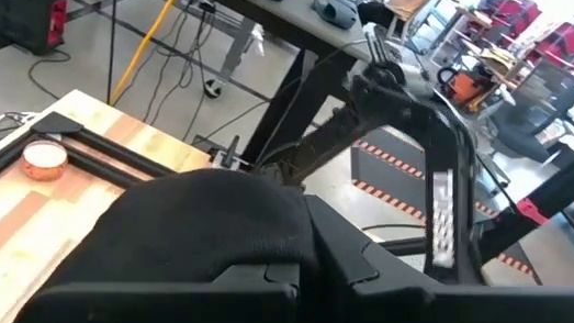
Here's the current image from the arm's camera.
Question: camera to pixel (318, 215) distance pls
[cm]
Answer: 9.0 centimeters

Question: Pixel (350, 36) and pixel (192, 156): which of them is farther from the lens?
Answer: pixel (350, 36)

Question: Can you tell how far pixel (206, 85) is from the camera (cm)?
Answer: 230.2 centimeters

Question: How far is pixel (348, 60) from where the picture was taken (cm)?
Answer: 93.8 centimeters

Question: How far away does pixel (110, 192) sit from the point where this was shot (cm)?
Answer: 57.8 centimeters

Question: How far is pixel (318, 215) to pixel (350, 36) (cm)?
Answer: 96.3 centimeters

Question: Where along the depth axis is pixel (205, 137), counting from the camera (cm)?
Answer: 199.0 centimeters

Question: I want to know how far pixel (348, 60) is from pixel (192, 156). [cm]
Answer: 48.3 centimeters

